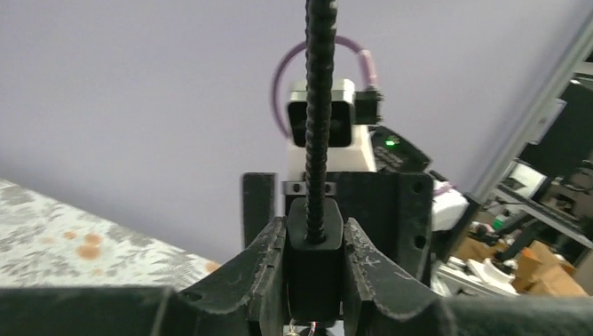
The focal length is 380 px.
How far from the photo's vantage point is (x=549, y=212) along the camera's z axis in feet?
3.114

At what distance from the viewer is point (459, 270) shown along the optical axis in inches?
54.95

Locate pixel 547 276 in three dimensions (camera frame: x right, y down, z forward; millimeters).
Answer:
(2052, 882, 2960)

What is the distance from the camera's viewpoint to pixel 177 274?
2.463 ft

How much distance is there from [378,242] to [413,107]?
581mm

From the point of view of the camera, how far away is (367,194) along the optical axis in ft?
0.774

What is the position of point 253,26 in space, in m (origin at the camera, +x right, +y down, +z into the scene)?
(-0.078, -0.262, 0.717)

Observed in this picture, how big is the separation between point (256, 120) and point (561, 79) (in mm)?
606

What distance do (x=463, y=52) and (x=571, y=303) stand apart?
0.788m

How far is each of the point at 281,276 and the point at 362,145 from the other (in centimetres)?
16.0

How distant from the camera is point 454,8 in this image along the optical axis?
0.696 meters

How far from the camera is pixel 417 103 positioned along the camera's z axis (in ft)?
2.474

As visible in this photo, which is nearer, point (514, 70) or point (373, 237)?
point (373, 237)

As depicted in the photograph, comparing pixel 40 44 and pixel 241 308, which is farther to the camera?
pixel 40 44

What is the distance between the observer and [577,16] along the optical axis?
0.696m

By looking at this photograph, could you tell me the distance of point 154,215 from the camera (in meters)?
0.840

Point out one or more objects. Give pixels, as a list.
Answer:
- cable lock [313, 262]

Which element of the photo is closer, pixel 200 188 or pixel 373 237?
pixel 373 237
